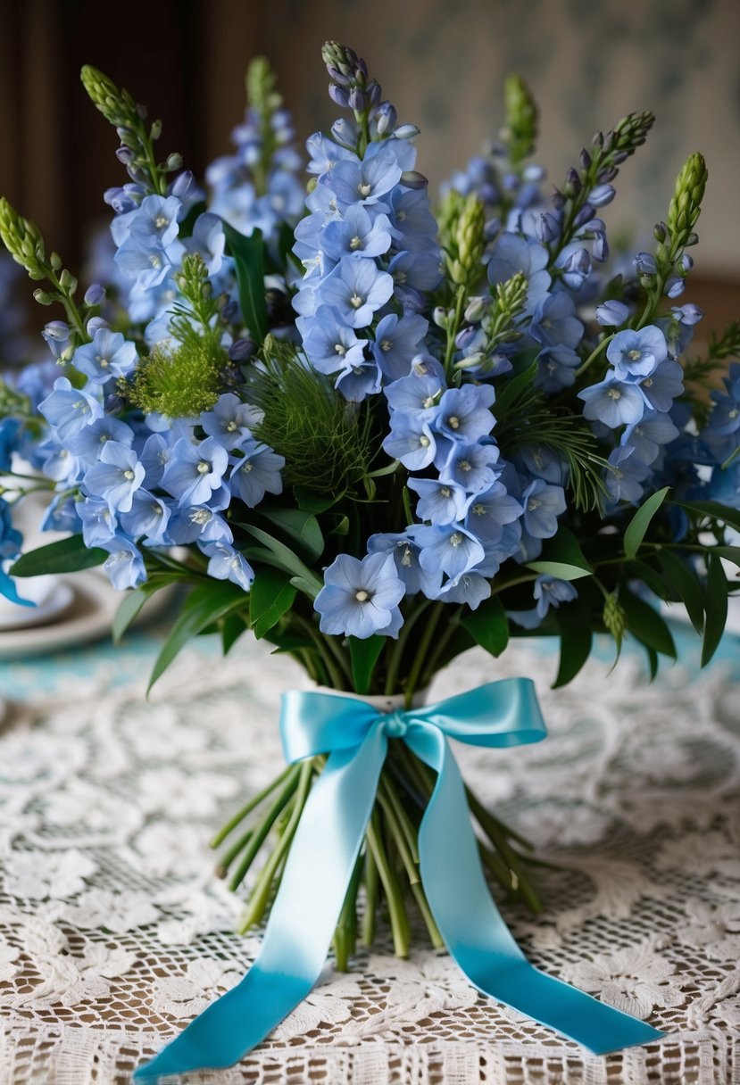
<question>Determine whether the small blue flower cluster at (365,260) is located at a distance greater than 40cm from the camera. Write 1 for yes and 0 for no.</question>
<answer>1</answer>
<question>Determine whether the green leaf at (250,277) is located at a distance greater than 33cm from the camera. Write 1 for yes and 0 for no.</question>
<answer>1</answer>
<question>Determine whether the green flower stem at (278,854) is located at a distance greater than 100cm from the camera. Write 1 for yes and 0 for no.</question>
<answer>0</answer>
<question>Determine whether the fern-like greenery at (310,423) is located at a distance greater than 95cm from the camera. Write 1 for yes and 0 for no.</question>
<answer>0</answer>
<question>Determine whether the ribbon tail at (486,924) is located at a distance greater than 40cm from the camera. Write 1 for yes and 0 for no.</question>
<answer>1</answer>
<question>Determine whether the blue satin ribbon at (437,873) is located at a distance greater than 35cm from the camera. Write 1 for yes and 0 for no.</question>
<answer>1</answer>
